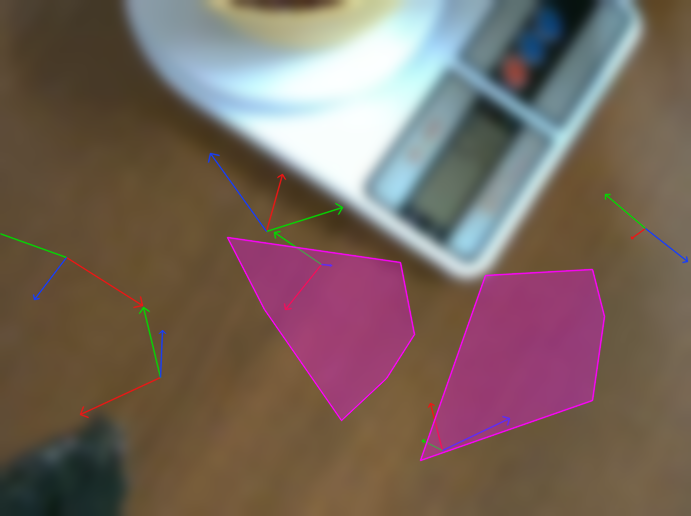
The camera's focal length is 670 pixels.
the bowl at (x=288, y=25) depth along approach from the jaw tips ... 17.2 centimetres.
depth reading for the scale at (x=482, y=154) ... 29.0 centimetres.
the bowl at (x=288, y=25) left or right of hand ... Left.
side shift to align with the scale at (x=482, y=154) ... Right 1.8 centimetres.
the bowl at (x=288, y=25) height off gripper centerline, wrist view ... Up 3.6 centimetres.
